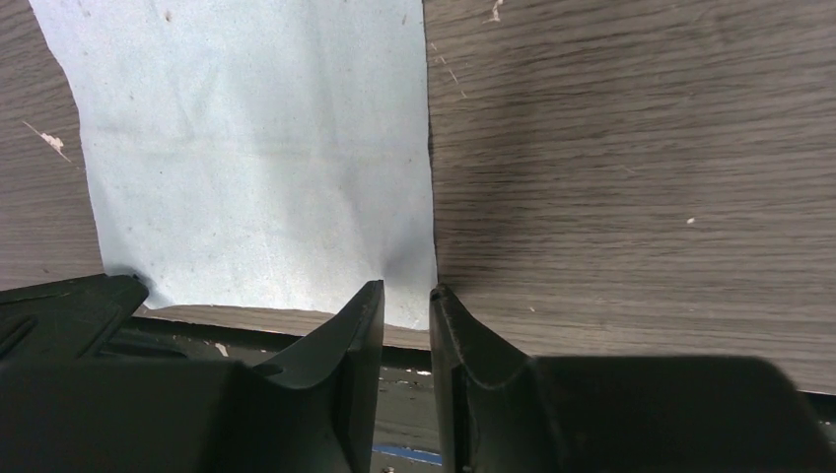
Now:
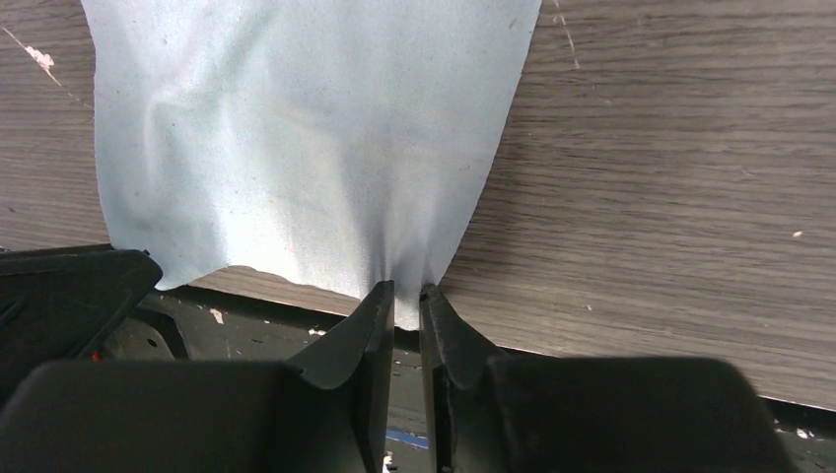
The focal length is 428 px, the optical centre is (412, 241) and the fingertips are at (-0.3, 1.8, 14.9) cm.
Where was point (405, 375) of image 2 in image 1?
[390, 391]
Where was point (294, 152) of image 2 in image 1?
[261, 185]
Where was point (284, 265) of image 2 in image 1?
[269, 294]
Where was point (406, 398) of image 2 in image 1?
[395, 413]
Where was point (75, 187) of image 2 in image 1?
[92, 246]
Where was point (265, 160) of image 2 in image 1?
[238, 198]
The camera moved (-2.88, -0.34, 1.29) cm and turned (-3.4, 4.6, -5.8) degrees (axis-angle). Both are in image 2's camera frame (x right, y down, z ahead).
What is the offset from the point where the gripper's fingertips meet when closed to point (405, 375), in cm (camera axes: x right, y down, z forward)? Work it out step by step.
Same point in image 1: (390, 391)
Lens distortion: small
Without the rotation = (390, 391) rotated by (3.4, -4.6, 5.8) degrees = (342, 360)
Parallax in x = 342 − 405 = -63 px
Pixels from centre = 342 − 412 = -70 px
Depth = (focal length × move right − pixels from centre × move ahead) ÷ parallax = (428 × (-2.88) − (-70) × 1.29) ÷ (-63) = (-1232.64 − (-90.3)) ÷ (-63) = -1142.34 ÷ (-63) = 18.1 cm
Right of the camera = (x − centre x) × depth ÷ focal length = (405 − 412) × 18.1 ÷ 428 = -0.3 cm
Down from the camera = (y − centre y) × depth ÷ focal length = (375 − 241) × 18.1 ÷ 428 = 5.7 cm
From the fingertips = (right, down, depth) − fingertips = (-0.3, 5.7, 18.1) − (-0.3, 1.8, 14.9) = (0.0, 3.9, 3.2) cm
Would the fingertips close on that exact spot? no
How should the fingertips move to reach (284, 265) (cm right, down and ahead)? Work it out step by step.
Same point in image 1: (269, 294)
Lens distortion: small
Without the rotation = (269, 294) rotated by (3.4, -4.6, 5.8) degrees = (227, 253)
Parallax in x = 227 − 284 = -57 px
Pixels from centre = 227 − 412 = -185 px
Depth = (focal length × move right − pixels from centre × move ahead) ÷ parallax = (428 × (-2.88) − (-185) × 1.29) ÷ (-57) = (-1232.64 − (-238.65)) ÷ (-57) = -993.99 ÷ (-57) = 17.4 cm
Right of the camera = (x − centre x) × depth ÷ focal length = (284 − 412) × 17.4 ÷ 428 = -5.2 cm
Down from the camera = (y − centre y) × depth ÷ focal length = (265 − 241) × 17.4 ÷ 428 = 1.0 cm
From the fingertips = (right, down, depth) − fingertips = (-5.2, 1.0, 17.4) − (-0.3, 1.8, 14.9) = (-4.9, -0.8, 2.5) cm
Would the fingertips close on that exact spot? no
